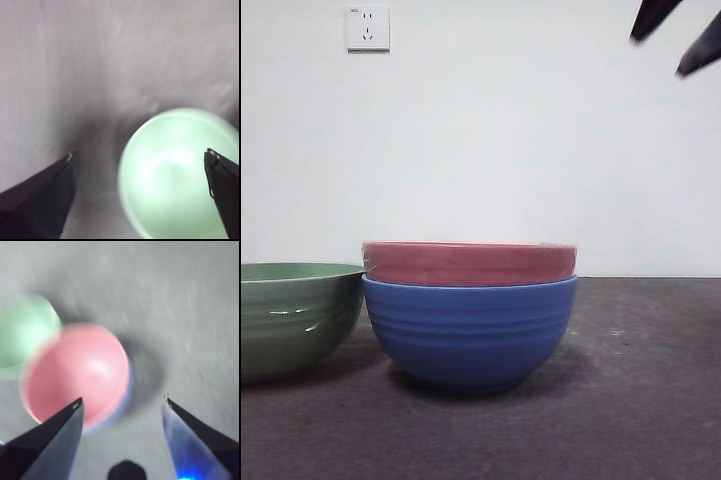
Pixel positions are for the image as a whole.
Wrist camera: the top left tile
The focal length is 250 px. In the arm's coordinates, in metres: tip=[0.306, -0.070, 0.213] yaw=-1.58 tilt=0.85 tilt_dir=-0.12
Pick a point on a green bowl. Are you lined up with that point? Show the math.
Green bowl: at (177, 170)
Spot straight below the gripper: (126, 196)
Offset right in the picture ~ 0.071 m
Offset up in the picture ~ 0.043 m
Picture right, in the arm's axes = (cos(yaw), sin(yaw)) = (cos(-1.58), sin(-1.58)) = (-0.009, -1.000)
Picture up, in the arm's axes = (-sin(yaw), cos(yaw)) = (1.000, -0.009)
Move = offset right * picture right + offset up * picture up = 0.071 * (-0.009, -1.000) + 0.043 * (1.000, -0.009) = (0.042, -0.071) m
Goal = tip + move = (0.306, -0.070) + (0.042, -0.071) = (0.348, -0.141) m
Distance to move = sqrt(0.042**2 + (-0.071)**2) = 0.082 m
Lined up (within 0.02 m)? 0.082 >= 0.02, so no
